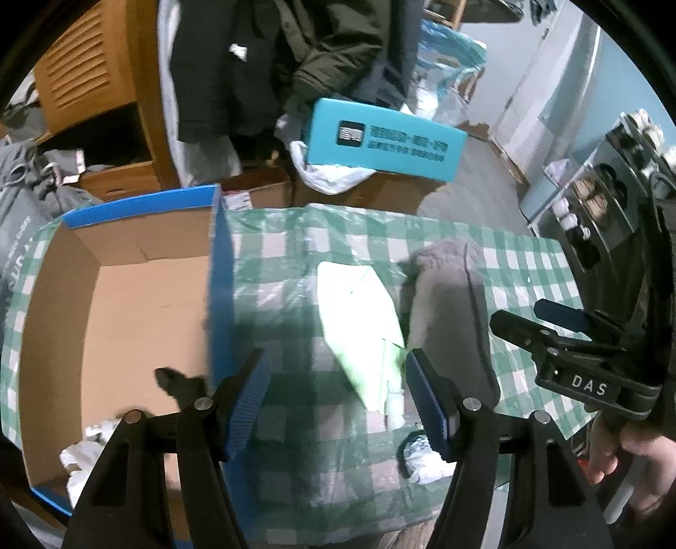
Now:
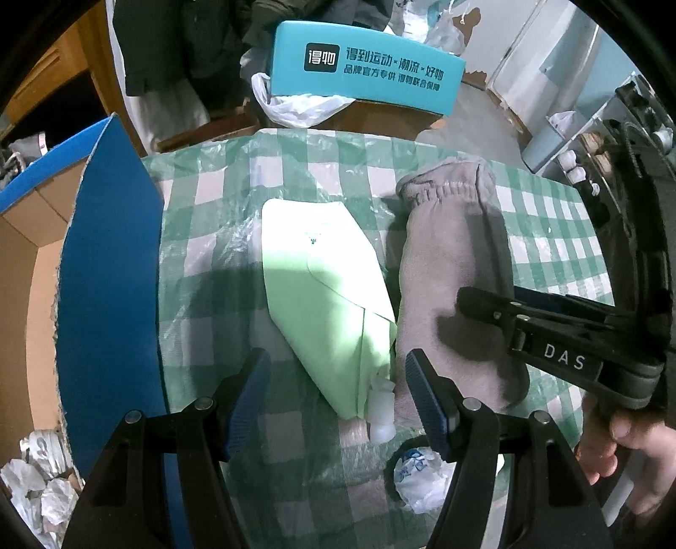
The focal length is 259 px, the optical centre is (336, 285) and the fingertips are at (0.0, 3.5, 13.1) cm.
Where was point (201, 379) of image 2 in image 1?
[271, 383]
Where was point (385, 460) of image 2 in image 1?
[397, 445]
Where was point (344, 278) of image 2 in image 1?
[371, 318]
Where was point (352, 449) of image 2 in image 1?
[374, 435]
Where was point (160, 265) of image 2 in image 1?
[235, 300]
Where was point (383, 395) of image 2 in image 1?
[397, 396]
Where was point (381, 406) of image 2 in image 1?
[395, 403]
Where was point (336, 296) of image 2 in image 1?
[366, 330]
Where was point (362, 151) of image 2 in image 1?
[384, 226]
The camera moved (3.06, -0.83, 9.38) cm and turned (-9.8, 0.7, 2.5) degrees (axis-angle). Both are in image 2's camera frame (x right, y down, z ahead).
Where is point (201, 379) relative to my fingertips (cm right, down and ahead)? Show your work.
Same point in image 1: (271, 383)
Lens distortion: too large to triangulate
Depth by eye ≈ 15.6 cm
Right of the camera ≈ -9.5 cm
Down from the camera ≈ 6.6 cm
Offset = (right, down, depth) − fingertips = (-9.5, 6.6, 15.6) − (0.0, 3.5, 13.1) = (-9.5, 3.1, 2.5) cm
Between the fingers? no
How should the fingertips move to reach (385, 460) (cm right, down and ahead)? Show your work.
Same point in image 1: (397, 445)
Lens distortion: significant, but it mostly cancels in the depth
Without the rotation = (397, 445) rotated by (9.8, -0.7, -2.5) degrees = (394, 386)
Parallax in y = 386 − 460 = -74 px
Pixels from centre = 386 − 285 = 101 px
Depth = (focal length × move down − pixels from centre × move ahead) ÷ parallax = (259 × (-0.83) − 101 × 9.38) ÷ (-74) = (-214.97 − 947.38) ÷ (-74) = -1162.35 ÷ (-74) = 15.7 cm
Right of the camera ≈ 3.6 cm
Down from the camera ≈ 12.9 cm
Offset = (right, down, depth) − fingertips = (3.6, 12.9, 15.7) − (0.0, 3.5, 13.1) = (3.6, 9.4, 2.6) cm
Between the fingers? no
